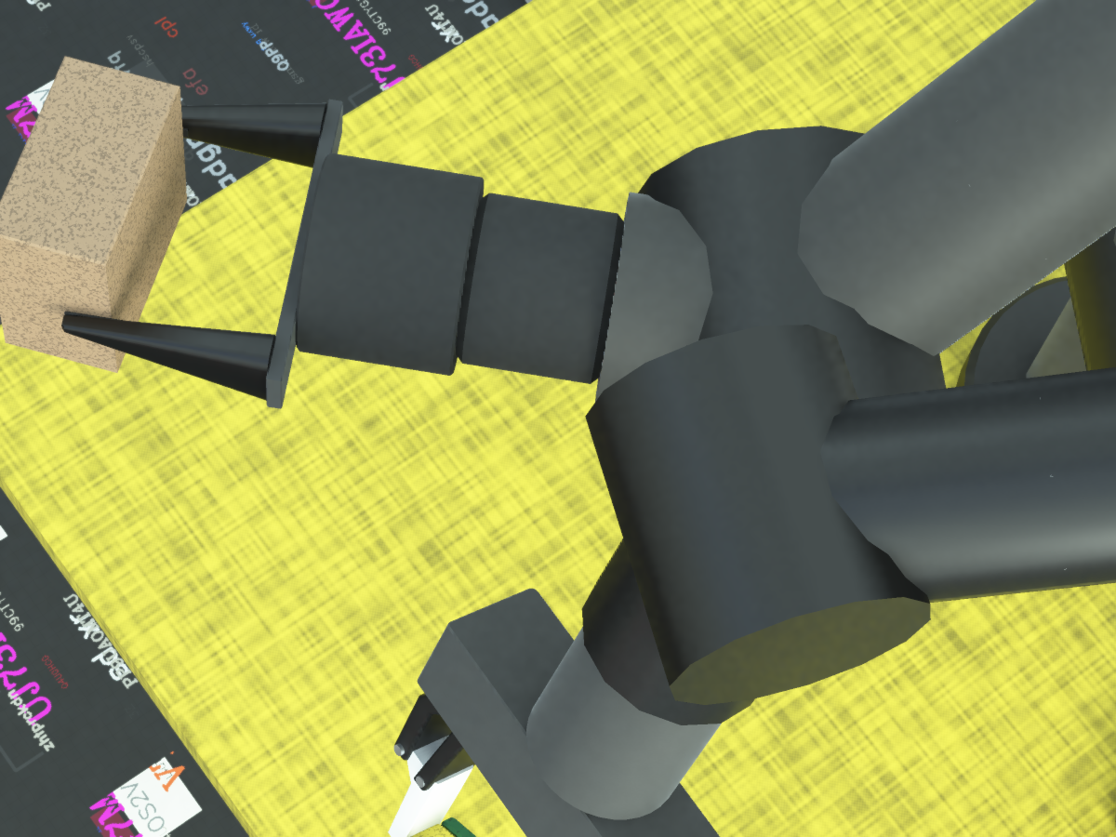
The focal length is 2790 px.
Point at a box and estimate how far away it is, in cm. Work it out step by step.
Pixel: (90, 208)
Edge pixels: (34, 349), (142, 77)
Apparent size = √((142 - 34)² + (349 - 77)²) = 293 px
Real size ≈ 11.5 cm
Distance = focal length × real size / apparent size = 2790 × 11.5 / 293 = 109.5 cm
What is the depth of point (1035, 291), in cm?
142.0
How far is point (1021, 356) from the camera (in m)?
1.405
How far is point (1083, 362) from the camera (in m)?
1.305
